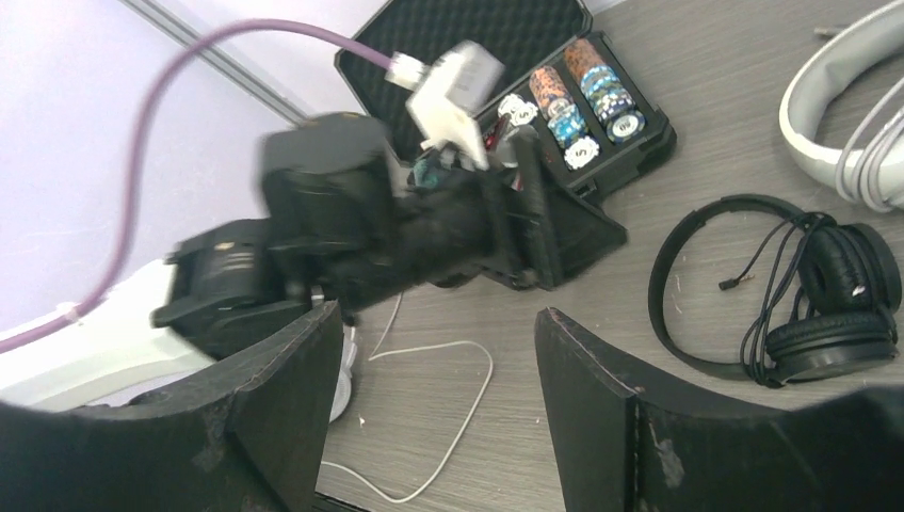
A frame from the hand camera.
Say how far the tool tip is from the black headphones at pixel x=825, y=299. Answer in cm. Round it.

31

